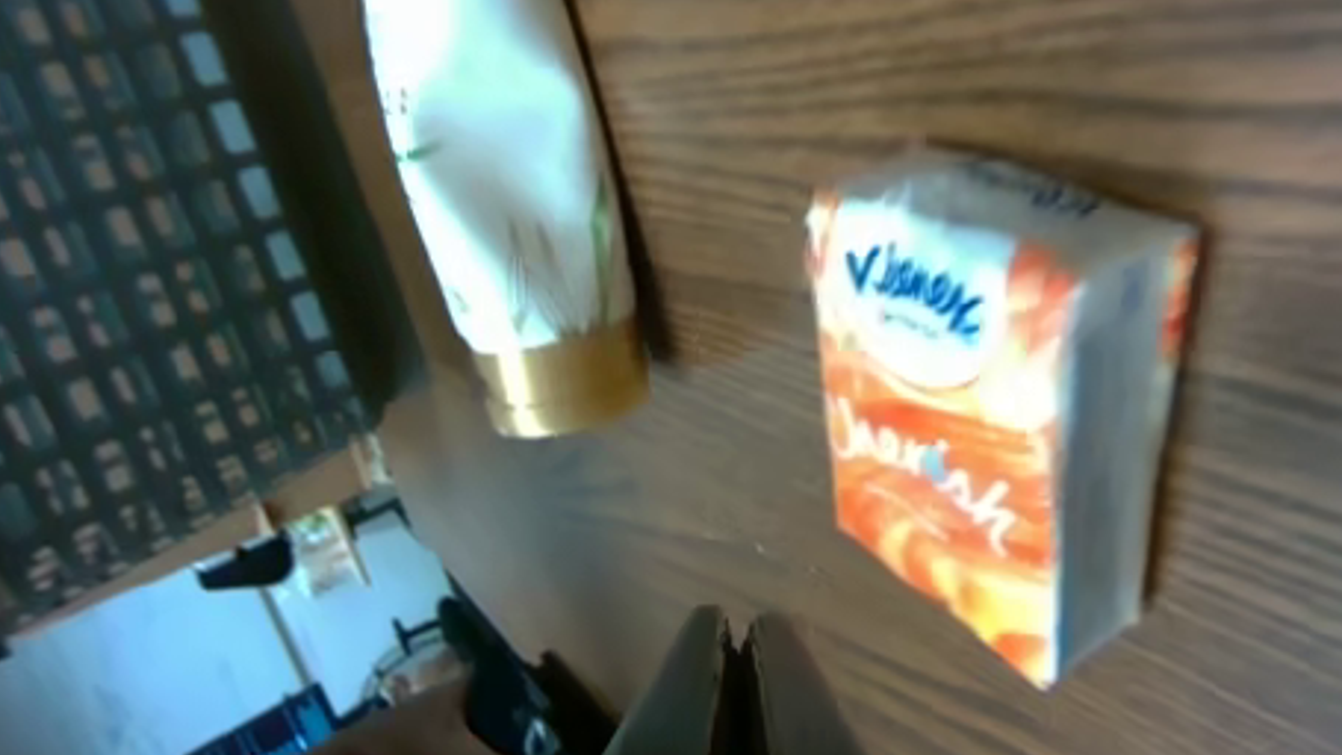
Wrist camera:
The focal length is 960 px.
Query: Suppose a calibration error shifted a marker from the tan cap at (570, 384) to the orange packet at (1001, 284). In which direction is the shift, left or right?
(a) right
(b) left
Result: a
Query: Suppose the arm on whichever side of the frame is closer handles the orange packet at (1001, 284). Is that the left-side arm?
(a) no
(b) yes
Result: a
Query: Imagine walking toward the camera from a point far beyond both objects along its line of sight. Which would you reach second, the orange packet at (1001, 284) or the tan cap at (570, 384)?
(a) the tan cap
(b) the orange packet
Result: b
